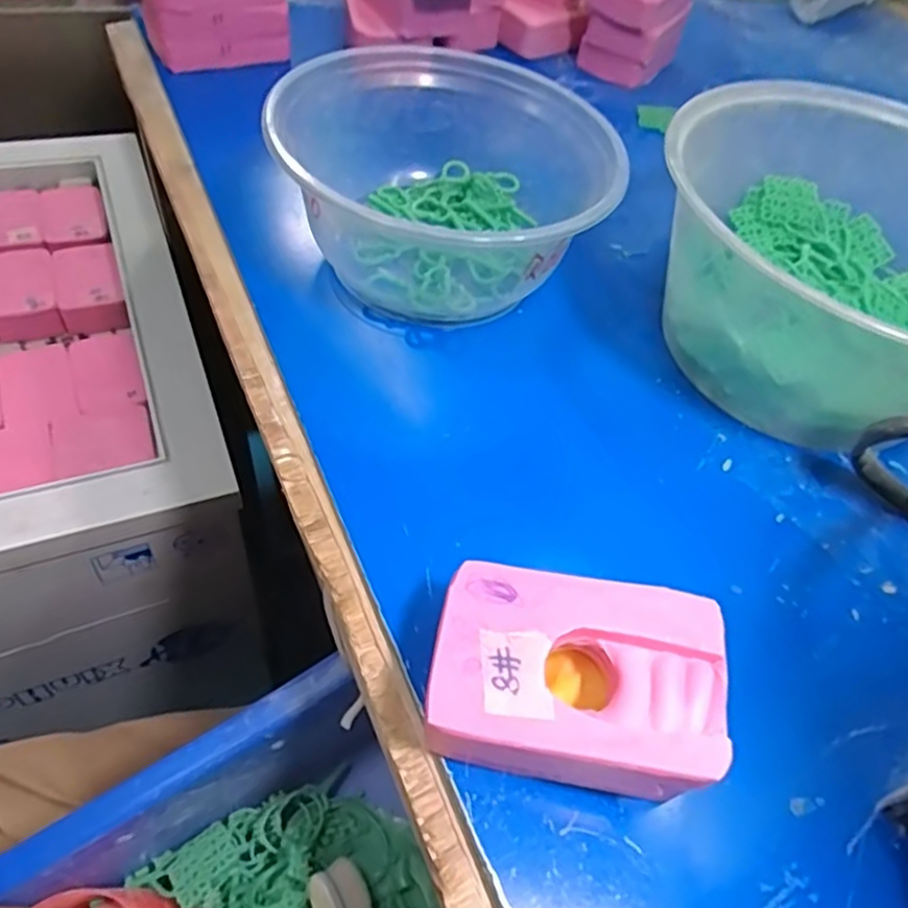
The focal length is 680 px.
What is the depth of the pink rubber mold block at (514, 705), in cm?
17.8
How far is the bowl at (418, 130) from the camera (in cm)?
28.6
